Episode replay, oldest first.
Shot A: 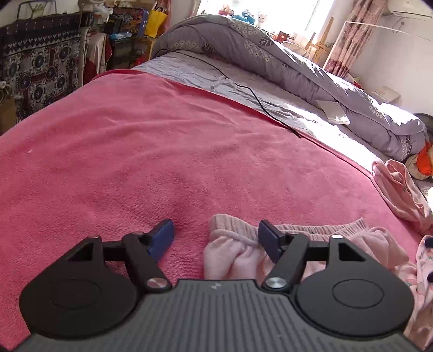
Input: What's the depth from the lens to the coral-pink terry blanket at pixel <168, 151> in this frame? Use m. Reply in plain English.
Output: Close to 0.219 m.
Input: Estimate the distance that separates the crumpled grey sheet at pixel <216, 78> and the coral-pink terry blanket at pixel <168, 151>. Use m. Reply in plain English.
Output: It comes to 0.437 m.
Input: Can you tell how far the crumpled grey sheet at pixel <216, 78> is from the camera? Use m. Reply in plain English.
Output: Around 0.563 m.
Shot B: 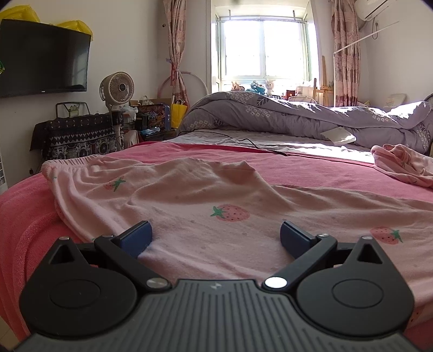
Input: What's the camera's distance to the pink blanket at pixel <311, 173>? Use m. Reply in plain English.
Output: 0.356 m.
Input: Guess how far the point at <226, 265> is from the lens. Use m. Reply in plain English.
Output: It's roughly 0.116 m from the lens.
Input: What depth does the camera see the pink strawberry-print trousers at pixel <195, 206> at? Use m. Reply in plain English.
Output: Approximately 0.192 m.
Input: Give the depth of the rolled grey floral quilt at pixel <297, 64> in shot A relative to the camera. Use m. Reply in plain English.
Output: Close to 0.803 m.
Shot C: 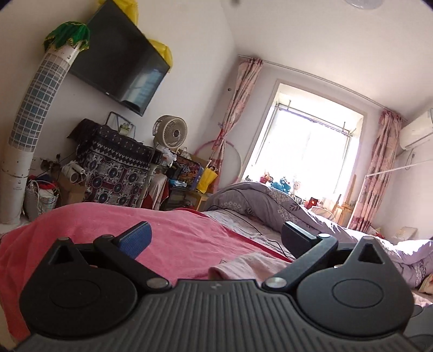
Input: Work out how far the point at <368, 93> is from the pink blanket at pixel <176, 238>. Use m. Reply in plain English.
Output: Approximately 3.232 m.
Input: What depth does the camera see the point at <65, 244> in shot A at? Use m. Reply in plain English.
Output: 0.100 m, roughly.
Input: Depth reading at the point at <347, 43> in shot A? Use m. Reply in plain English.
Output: The depth is 1.543 m.
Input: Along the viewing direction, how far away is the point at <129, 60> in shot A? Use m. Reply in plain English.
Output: The point at <129, 60> in shot A sits about 1.575 m away.
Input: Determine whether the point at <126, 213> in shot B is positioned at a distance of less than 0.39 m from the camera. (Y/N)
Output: Y.
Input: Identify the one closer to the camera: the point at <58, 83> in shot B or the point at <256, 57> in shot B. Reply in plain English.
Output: The point at <58, 83> in shot B is nearer.
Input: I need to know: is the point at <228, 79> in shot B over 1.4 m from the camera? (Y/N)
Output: Y.
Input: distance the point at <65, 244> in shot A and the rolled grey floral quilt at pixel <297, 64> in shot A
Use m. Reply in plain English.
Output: approx 1.025 m
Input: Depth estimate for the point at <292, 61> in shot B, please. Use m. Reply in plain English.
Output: Depth: 2.707 m.
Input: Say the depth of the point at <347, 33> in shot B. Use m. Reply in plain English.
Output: The point at <347, 33> in shot B sits about 1.683 m away.
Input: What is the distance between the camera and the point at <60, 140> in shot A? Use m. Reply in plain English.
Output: About 0.153 m from the camera.
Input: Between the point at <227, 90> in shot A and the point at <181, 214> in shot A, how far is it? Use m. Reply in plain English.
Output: Best guess: 0.443 m.
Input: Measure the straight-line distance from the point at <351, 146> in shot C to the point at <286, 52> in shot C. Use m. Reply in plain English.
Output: ~1.765 m
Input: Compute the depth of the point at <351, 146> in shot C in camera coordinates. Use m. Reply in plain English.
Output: That's 2.689 m.
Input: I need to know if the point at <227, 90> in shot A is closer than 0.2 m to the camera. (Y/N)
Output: N.
